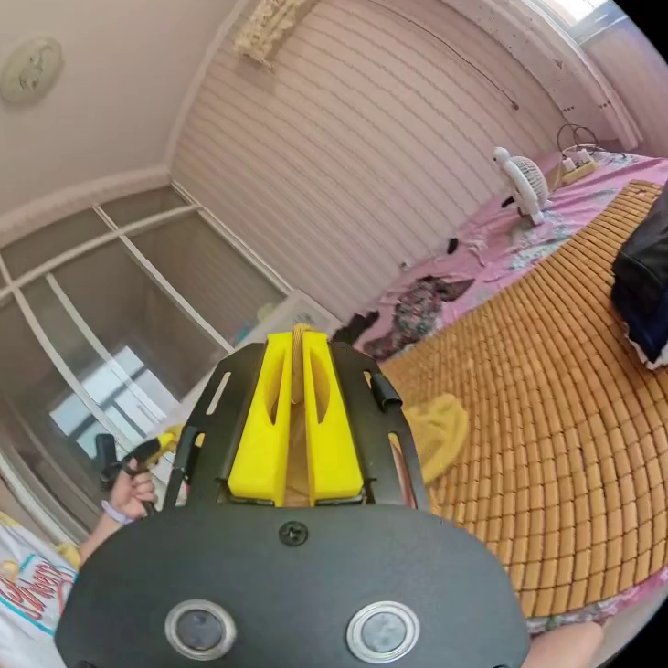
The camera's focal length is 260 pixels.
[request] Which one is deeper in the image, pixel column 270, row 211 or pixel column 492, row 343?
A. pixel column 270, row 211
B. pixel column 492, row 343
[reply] A
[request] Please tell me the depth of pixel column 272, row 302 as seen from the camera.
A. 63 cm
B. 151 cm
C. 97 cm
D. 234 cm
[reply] D
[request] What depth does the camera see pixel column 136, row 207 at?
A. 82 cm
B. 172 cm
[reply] B
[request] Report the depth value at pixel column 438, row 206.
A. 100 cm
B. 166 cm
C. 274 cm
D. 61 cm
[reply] B
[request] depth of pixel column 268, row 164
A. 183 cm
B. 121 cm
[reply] A
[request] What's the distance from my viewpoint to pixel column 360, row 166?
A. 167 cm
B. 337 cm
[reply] A
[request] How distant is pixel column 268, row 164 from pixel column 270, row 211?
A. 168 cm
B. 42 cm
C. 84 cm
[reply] B
